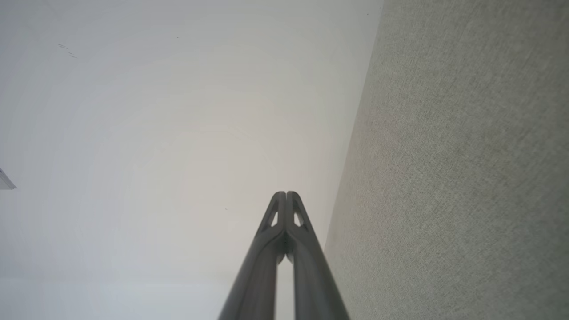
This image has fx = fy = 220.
Can you tell how far pixel 326,38 is from the camera? (Unit: millimeters) Number only.
491
Tell me: pixel 41,108 or pixel 499,162, which is nearer the camera?
pixel 499,162
Quick check: how far is pixel 396,67 from pixel 454,46? (Unit: millimeters) Number only.
85
How far does the camera sit from pixel 168,183? (Unit: millimeters) Number only.
653
distance camera pixel 147,97
(Unit: millimeters) Number only.
525
Please report the distance between the lens and pixel 454,46. (Unit: millimeters) Number only.
152
Need depth of pixel 396,67 from the camera. (Unit: millimeters) Number only.
235
Estimate the real-world distance between pixel 168,183 and pixel 41,108. (Unit: millimeters) Number only.
353
